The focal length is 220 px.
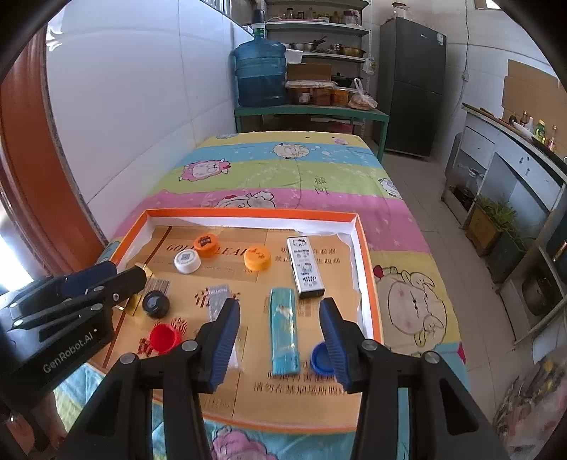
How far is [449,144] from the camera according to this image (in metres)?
1.509

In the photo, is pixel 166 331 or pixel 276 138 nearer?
pixel 166 331

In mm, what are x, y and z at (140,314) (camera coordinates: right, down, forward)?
(-157, 74, 196)

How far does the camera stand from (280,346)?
6.54 inches

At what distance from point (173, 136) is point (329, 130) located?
4.859 ft

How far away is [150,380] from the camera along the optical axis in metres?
0.061

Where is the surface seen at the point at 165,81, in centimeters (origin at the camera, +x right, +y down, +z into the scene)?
(-29.3, -41.8, 36.9)

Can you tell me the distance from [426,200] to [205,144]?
1451mm

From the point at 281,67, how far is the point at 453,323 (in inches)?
48.05

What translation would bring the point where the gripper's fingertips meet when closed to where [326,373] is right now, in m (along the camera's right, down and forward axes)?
(0.035, 0.066, 0.023)

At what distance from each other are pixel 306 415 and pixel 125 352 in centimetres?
18.6

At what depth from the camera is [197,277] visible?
22.8cm

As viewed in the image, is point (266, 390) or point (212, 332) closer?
point (212, 332)

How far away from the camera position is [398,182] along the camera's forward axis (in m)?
1.440

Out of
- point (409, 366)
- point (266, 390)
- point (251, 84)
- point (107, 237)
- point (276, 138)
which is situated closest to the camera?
point (409, 366)

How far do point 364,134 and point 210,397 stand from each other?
8.537ft

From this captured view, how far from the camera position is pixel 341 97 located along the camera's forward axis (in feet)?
3.079

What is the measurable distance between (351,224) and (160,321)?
24.7 centimetres

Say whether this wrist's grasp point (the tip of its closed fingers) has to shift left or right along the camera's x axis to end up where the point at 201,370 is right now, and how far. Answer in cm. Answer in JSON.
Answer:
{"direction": "left", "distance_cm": 3.1}

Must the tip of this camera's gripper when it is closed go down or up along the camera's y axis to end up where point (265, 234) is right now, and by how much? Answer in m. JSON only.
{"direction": "up", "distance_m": 0.053}

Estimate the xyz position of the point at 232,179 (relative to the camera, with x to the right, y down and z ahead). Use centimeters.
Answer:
(-9.4, -12.8, 39.2)

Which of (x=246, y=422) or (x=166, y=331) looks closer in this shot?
(x=246, y=422)

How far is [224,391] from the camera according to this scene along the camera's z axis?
0.488 ft

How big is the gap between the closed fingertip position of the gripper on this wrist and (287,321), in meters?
0.060

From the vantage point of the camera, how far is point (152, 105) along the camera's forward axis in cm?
35.1

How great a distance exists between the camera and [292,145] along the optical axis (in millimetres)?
516

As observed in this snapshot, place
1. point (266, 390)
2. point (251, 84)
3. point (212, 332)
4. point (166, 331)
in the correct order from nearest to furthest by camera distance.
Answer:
point (212, 332) < point (266, 390) < point (166, 331) < point (251, 84)
